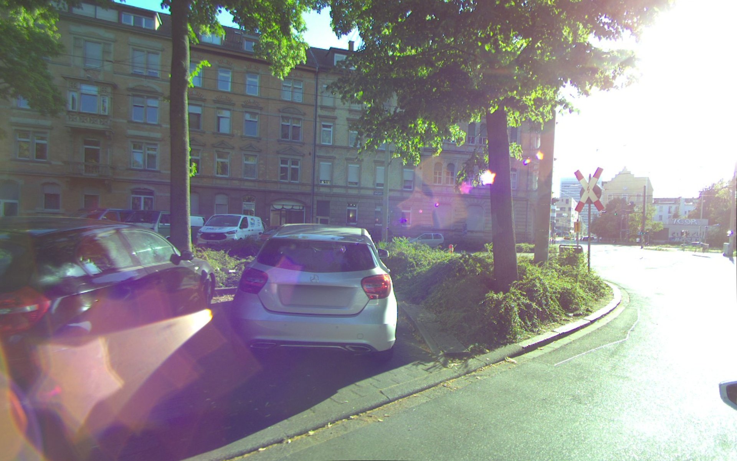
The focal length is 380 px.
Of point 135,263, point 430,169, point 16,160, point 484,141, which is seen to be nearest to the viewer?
point 135,263

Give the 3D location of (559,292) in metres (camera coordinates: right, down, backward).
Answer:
(3.74, 1.12, -7.50)

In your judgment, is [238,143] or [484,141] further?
[238,143]

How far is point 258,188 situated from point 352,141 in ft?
95.5

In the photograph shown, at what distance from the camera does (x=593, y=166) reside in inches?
432

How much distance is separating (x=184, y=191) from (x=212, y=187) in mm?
26627

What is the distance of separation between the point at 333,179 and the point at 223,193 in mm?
9903

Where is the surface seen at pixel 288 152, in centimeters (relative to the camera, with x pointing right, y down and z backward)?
(-753, -709, -3444)

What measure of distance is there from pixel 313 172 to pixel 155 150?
1298 cm

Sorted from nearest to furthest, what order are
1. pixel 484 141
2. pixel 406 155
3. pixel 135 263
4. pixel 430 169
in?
pixel 135 263
pixel 484 141
pixel 406 155
pixel 430 169

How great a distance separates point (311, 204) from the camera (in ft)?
116

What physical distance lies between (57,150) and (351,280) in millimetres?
34147

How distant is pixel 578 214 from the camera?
556 inches

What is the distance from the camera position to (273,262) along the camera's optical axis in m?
3.72

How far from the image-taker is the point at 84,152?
32.7 m

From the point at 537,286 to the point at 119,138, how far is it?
33.2m

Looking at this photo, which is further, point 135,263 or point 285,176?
point 285,176

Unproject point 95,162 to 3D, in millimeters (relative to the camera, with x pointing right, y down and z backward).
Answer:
(-20634, -5080, -28246)

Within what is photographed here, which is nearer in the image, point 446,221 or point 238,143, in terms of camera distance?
point 238,143

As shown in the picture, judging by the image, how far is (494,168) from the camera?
636 cm

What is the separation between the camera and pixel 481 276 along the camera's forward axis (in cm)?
619

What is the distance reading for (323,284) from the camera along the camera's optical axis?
3734 mm

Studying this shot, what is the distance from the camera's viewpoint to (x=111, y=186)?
96.6ft
